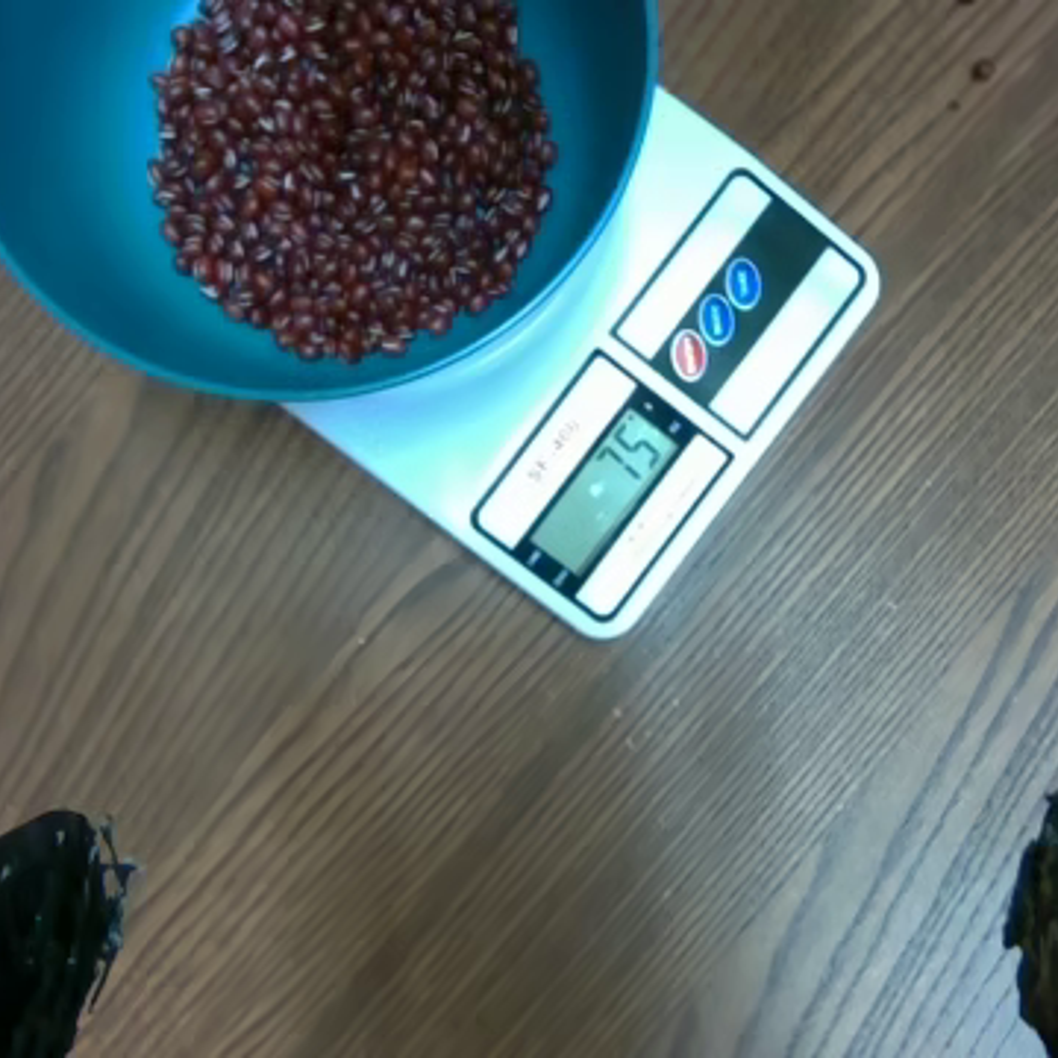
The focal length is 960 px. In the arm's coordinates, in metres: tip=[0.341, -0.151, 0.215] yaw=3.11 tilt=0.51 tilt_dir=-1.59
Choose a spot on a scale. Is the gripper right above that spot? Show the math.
Scale: pixel (574, 451)
Where the gripper would land: (573, 669)
Gap right in the image: about 0.000 m
Gap up in the image: about 0.070 m
Image right, in the arm's axes = (cos(yaw), sin(yaw)) = (cos(3.11), sin(3.11)) = (-1.000, 0.032)
Image up, in the arm's axes = (-sin(yaw), cos(yaw)) = (-0.032, -1.000)
Move = gap right * image right + gap up * image up = 0.000 * (-1.000, 0.032) + 0.070 * (-0.032, -1.000) = (-0.002, -0.070) m
Target = tip + move = (0.341, -0.151) + (-0.002, -0.070) = (0.339, -0.221) m
Length of the move = sqrt((-0.002)^2 + (-0.070)^2) = 0.070 m
Lined up (within 0.02 m)? 0.070 >= 0.02, so no
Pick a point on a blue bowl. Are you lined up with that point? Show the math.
Blue bowl: pixel (45, 63)
Where the gripper would land: (573, 669)
Gap right in the image: about -0.140 m
Gap up in the image: about 0.164 m
Image right, in the arm's axes = (cos(yaw), sin(yaw)) = (cos(3.11), sin(3.11)) = (-1.000, 0.032)
Image up, in the arm's axes = (-sin(yaw), cos(yaw)) = (-0.032, -1.000)
Move = gap right * image right + gap up * image up = -0.140 * (-1.000, 0.032) + 0.164 * (-0.032, -1.000) = (0.135, -0.168) m
Target = tip + move = (0.341, -0.151) + (0.135, -0.168) = (0.476, -0.319) m
Length of the move = sqrt(0.135^2 + (-0.168)^2) = 0.216 m
Lined up (within 0.02 m)? 0.216 >= 0.02, so no
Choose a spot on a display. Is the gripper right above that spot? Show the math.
Display: pixel (633, 456)
Where the gripper would land: (573, 669)
Gap right in the image: about 0.019 m
Gap up in the image: about 0.069 m
Image right, in the arm's axes = (cos(yaw), sin(yaw)) = (cos(3.11), sin(3.11)) = (-1.000, 0.032)
Image up, in the arm's axes = (-sin(yaw), cos(yaw)) = (-0.032, -1.000)
Move = gap right * image right + gap up * image up = 0.019 * (-1.000, 0.032) + 0.069 * (-0.032, -1.000) = (-0.021, -0.068) m
Target = tip + move = (0.341, -0.151) + (-0.021, -0.068) = (0.320, -0.219) m
Length of the move = sqrt((-0.021)^2 + (-0.068)^2) = 0.071 m
Lined up (within 0.02 m)? 0.071 >= 0.02, so no
